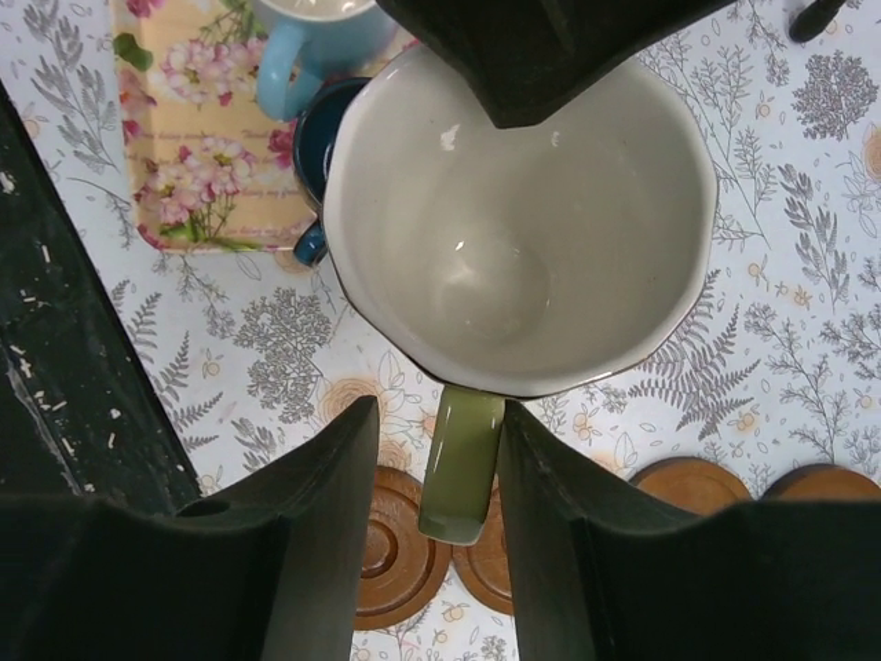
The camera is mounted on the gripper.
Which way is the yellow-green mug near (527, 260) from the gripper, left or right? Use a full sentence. To bring the tool in line with the yellow-green mug near (527, 260), nudge it right.
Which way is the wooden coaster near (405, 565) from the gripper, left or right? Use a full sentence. To bring the tool in line with the wooden coaster near (405, 565), nudge it left.
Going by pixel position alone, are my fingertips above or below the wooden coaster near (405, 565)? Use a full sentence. In the shot, the fingertips are above the wooden coaster near (405, 565).
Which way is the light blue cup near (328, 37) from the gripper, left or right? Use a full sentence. To bring the tool in line with the light blue cup near (328, 37), nudge it left.
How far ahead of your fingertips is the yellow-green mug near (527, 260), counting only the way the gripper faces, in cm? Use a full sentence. In the gripper's forward direction, the gap from the tips to the yellow-green mug near (527, 260) measures 4.2 centimeters.
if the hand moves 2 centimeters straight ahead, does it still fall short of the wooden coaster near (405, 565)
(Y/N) Y
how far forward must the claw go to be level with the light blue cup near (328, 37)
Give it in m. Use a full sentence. Measured along the approach axis, the fingertips are short of the light blue cup near (328, 37) by 0.178 meters.
